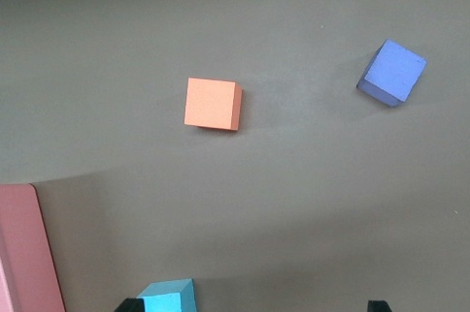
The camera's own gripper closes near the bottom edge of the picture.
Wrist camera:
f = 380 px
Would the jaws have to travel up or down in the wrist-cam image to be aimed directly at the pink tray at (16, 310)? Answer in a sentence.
Move down in the image.
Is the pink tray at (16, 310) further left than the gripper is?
Yes.
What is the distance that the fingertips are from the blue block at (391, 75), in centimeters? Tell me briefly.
About 38.3 centimetres straight-line.
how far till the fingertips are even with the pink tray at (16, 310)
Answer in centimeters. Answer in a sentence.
It's 28.5 centimetres.
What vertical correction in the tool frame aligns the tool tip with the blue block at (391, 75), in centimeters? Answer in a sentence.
The gripper should go 15.0 centimetres up.
